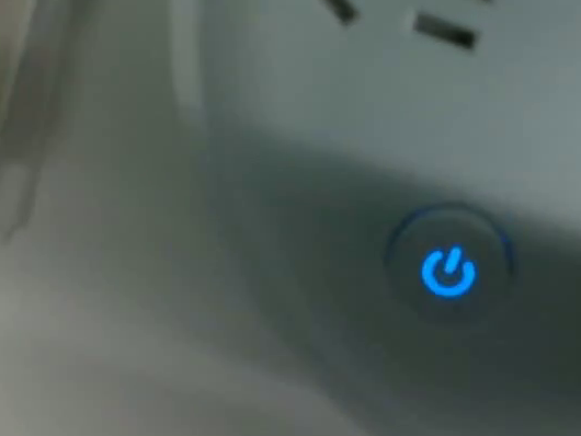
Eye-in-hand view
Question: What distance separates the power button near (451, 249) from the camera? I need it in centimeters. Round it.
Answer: Depth: 12 cm.

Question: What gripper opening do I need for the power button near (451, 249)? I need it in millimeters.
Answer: Roughly 16 mm.

